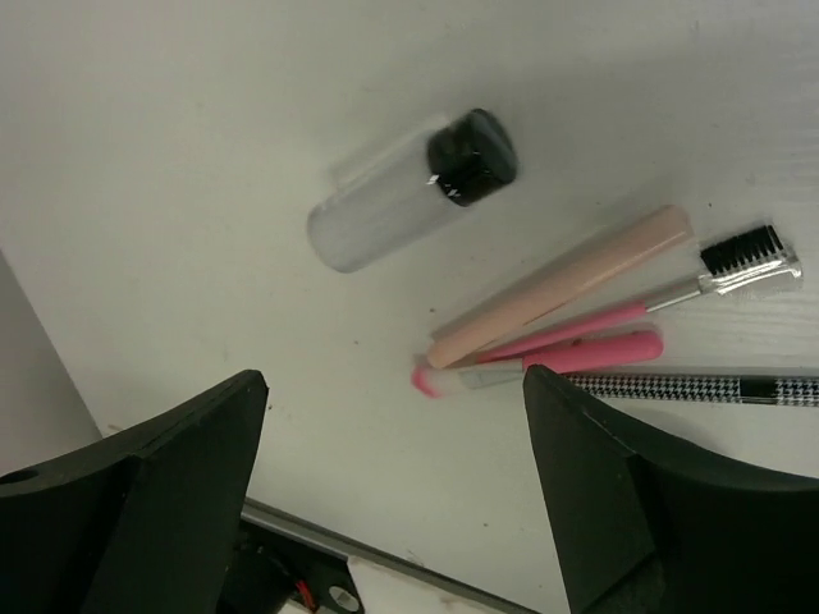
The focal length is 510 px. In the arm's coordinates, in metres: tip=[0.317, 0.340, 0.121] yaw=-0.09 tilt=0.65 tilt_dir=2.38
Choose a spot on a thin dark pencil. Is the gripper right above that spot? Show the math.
Thin dark pencil: at (691, 386)
Going straight down, the gripper lands at: (508, 269)
Gap right in the picture ≈ 0.079 m
Gap up in the picture ≈ -0.035 m
Picture right, in the arm's axes = (cos(yaw), sin(yaw)) = (cos(-0.09), sin(-0.09)) = (0.996, -0.090)
Picture up, in the arm's axes = (-sin(yaw), cos(yaw)) = (0.090, 0.996)
Move = gap right × picture right + gap up × picture up = 0.079 × (0.996, -0.090) + (-0.035) × (0.090, 0.996) = (0.076, -0.042) m
New position = tip + move = (0.317, 0.340) + (0.076, -0.042) = (0.393, 0.298) m
Length of the move = √(0.076² + (-0.042)²) = 0.087 m
Lined up (within 0.02 m)? 0.087 ≥ 0.02, so no
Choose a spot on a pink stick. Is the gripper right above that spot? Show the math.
Pink stick: at (576, 353)
Going straight down, the gripper lands at: (508, 269)
Gap right in the picture ≈ 0.034 m
Gap up in the picture ≈ -0.031 m
Picture right, in the arm's axes = (cos(yaw), sin(yaw)) = (cos(-0.09), sin(-0.09)) = (0.996, -0.090)
Picture up, in the arm's axes = (-sin(yaw), cos(yaw)) = (0.090, 0.996)
Move = gap right × picture right + gap up × picture up = 0.034 × (0.996, -0.090) + (-0.031) × (0.090, 0.996) = (0.031, -0.034) m
New position = tip + move = (0.317, 0.340) + (0.031, -0.034) = (0.348, 0.306) m
Length of the move = √(0.031² + (-0.034)²) = 0.046 m
Lined up (within 0.02 m)? 0.046 ≥ 0.02, so no
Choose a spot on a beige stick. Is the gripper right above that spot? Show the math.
Beige stick: at (563, 284)
Going straight down, the gripper lands at: (508, 269)
Gap right in the picture ≈ 0.025 m
Gap up in the picture ≈ 0.000 m
Picture right, in the arm's axes = (cos(yaw), sin(yaw)) = (cos(-0.09), sin(-0.09)) = (0.996, -0.090)
Picture up, in the arm's axes = (-sin(yaw), cos(yaw)) = (0.090, 0.996)
Move = gap right × picture right + gap up × picture up = 0.025 × (0.996, -0.090) + 0.000 × (0.090, 0.996) = (0.025, -0.002) m
New position = tip + move = (0.317, 0.340) + (0.025, -0.002) = (0.342, 0.338) m
Length of the move = √(0.025² + (-0.002)²) = 0.025 m
Lined up (within 0.02 m)? 0.025 ≥ 0.02, so no
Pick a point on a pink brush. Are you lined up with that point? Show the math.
Pink brush: at (576, 326)
Going straight down, the gripper lands at: (508, 269)
Gap right in the picture ≈ 0.032 m
Gap up in the picture ≈ -0.019 m
Picture right, in the arm's axes = (cos(yaw), sin(yaw)) = (cos(-0.09), sin(-0.09)) = (0.996, -0.090)
Picture up, in the arm's axes = (-sin(yaw), cos(yaw)) = (0.090, 0.996)
Move = gap right × picture right + gap up × picture up = 0.032 × (0.996, -0.090) + (-0.019) × (0.090, 0.996) = (0.030, -0.022) m
New position = tip + move = (0.317, 0.340) + (0.030, -0.022) = (0.347, 0.318) m
Length of the move = √(0.030² + (-0.022)²) = 0.037 m
Lined up (within 0.02 m)? 0.037 ≥ 0.02, so no
